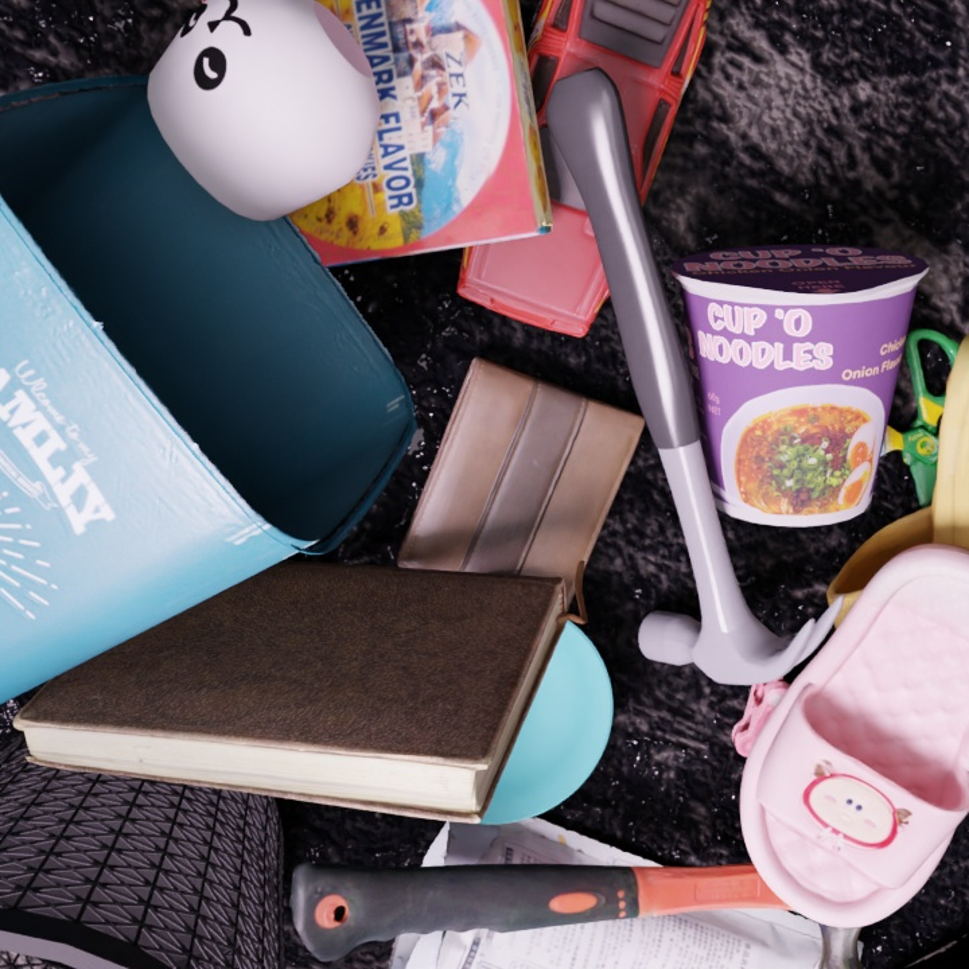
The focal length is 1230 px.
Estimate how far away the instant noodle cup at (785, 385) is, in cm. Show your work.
Opposite edges: (799, 244), (799, 527)
Real size ~ 14.1 cm
Apparent size = 527 - 244 = 283 px
Depth = focal length * real size / apparent size = 1230 * 14.1 / 283 = 61.3 cm
